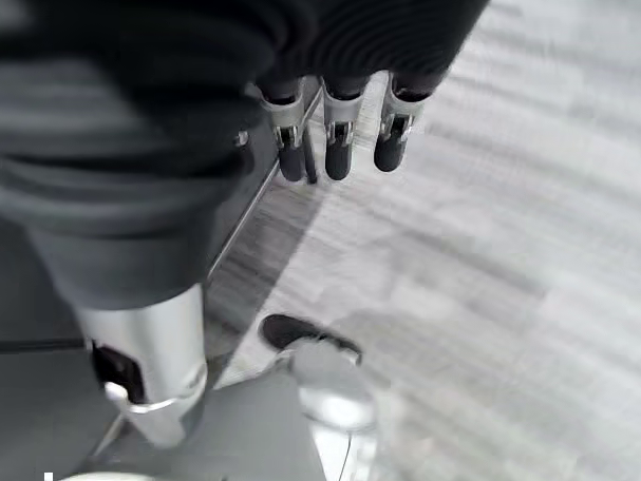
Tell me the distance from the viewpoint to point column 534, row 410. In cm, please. 51.2
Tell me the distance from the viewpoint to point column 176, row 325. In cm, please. 6.8
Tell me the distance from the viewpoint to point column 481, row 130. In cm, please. 66.7
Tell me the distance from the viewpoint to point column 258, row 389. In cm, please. 21.8
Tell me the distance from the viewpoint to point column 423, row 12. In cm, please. 7.6
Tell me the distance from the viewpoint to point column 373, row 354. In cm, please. 56.5
